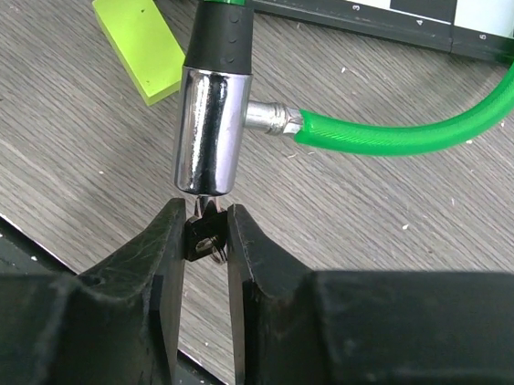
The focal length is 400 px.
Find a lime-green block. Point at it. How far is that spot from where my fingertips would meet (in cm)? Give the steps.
Where the fingertips would meet: pixel (205, 212), depth ≈ 14.9 cm
Lime-green block: pixel (132, 22), depth ≈ 17.7 cm
Forward = object depth - fingertip depth = 17.7 - 14.9 = 2.8 cm
Right of the fingertips ≈ -3.3 cm
Down from the fingertips ≈ -8.2 cm
Distance = sqrt(forward^2 + right^2 + down^2) = sqrt(2.8^2 + (-3.3)^2 + (-8.2)^2) = 9.3 cm
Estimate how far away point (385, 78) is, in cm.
22.1
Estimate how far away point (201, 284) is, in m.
0.21
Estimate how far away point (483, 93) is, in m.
0.23
